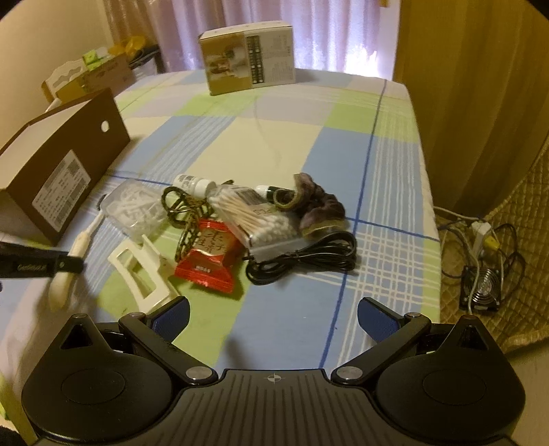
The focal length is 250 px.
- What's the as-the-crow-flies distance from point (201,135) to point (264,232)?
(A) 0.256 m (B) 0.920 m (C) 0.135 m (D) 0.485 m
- A
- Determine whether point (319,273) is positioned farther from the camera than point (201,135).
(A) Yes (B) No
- B
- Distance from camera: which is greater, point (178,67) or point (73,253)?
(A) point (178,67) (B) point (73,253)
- A
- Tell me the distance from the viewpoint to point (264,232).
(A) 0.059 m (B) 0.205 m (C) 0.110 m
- B
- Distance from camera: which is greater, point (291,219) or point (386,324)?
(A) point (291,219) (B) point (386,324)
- A
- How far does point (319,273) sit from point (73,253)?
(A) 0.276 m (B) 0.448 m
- A
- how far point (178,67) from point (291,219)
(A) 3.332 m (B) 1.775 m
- B
